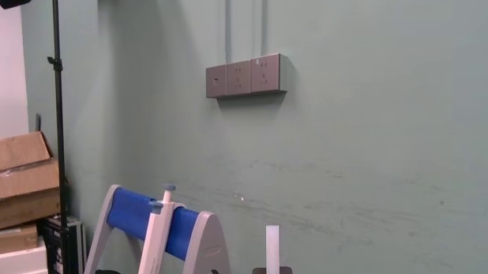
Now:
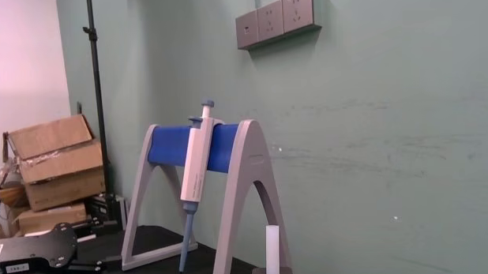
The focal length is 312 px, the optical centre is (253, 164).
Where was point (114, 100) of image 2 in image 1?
[76, 120]
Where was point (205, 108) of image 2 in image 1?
[166, 192]
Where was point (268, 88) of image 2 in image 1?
[233, 138]
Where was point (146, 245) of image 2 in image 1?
out of view
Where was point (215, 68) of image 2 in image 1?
[183, 109]
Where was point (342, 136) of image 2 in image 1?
[300, 196]
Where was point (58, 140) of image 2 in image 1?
[11, 158]
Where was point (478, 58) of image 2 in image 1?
[420, 147]
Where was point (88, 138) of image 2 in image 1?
[46, 157]
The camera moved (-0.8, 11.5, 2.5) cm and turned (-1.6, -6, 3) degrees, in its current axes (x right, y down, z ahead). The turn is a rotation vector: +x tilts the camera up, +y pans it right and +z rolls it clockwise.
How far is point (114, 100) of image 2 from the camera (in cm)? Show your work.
Same point in image 1: (76, 120)
Lens distortion: small
With the camera's turn undone = (76, 120) rotated by (1.6, 6, -3) degrees = (114, 122)
Disparity in y = 122 - 100 = 22 px
Pixels from centre = 122 - 164 = -42 px
Depth = (focal length × move down - pixels from centre × move ahead) / disparity = (312 × 11.5 - (-42) × 2.5) / 22 = (3588 - (-105)) / 22 = 3693 / 22 = 167.9 cm
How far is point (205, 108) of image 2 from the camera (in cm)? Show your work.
Same point in image 1: (166, 192)
Lens distortion: small
With the camera's turn undone = (166, 192) rotated by (1.6, 6, -3) degrees = (202, 186)
Disparity in y = 186 - 108 = 78 px
Pixels from centre = 186 - 164 = 22 px
Depth = (focal length × move down - pixels from centre × move ahead) / disparity = (312 × 11.5 - 22 × 2.5) / 78 = (3588 - 55) / 78 = 3533 / 78 = 45.3 cm
